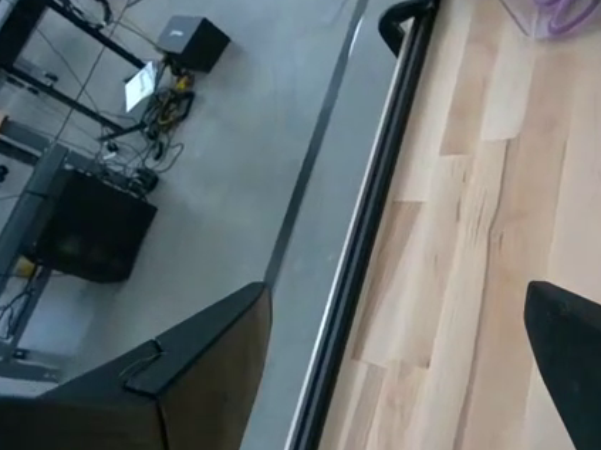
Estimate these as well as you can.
Q1. what depth is the surface at (71,173) at
A1. about 2.45 meters

Q2. What's the distance from my viewpoint to the surface at (142,198)?
A2. about 2.90 meters

Q3. The surface at (53,331): more than 6 meters from the lens or not?
A3. no

